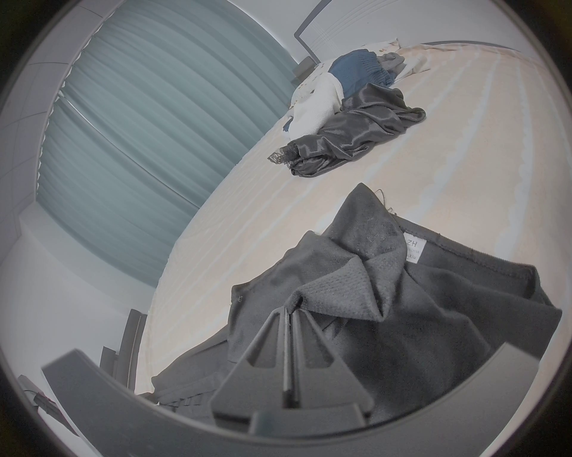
I wonder if the spot at pixel x=320, y=117 is further away from the camera than the spot at pixel x=160, y=158. no
What's the distance between the spot at pixel x=320, y=117 and the spot at pixel x=207, y=133, in metres? 1.396 metres
Ranking the spot at pixel x=207, y=133 and the spot at pixel x=318, y=175 by distance from the camera, which comes out farther? the spot at pixel x=207, y=133
From this vantage point, how far off is the spot at pixel x=329, y=209, in metres? 0.189 metres
Could you estimate how far the spot at pixel x=200, y=235 is from the camera, in metres? 0.633 metres
Tell me the distance from the viewpoint to the spot at pixel x=164, y=303. Use metres. 0.538 metres
